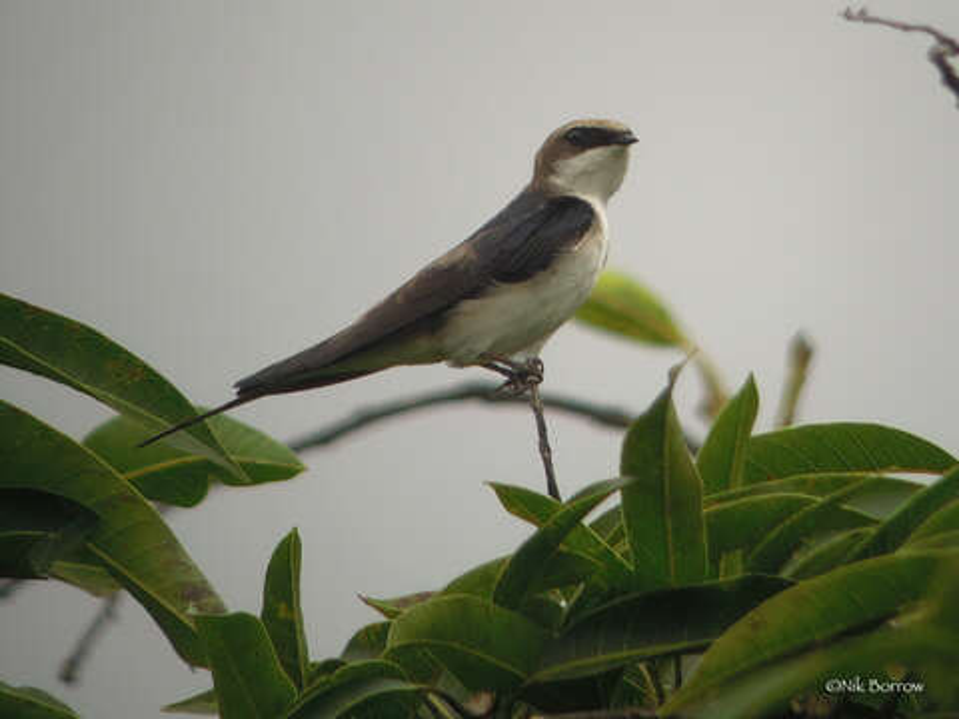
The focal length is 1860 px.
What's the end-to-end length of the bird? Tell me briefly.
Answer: About 160 millimetres.
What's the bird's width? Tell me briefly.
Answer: 43 millimetres, roughly.
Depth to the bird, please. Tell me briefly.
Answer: Roughly 508 millimetres.
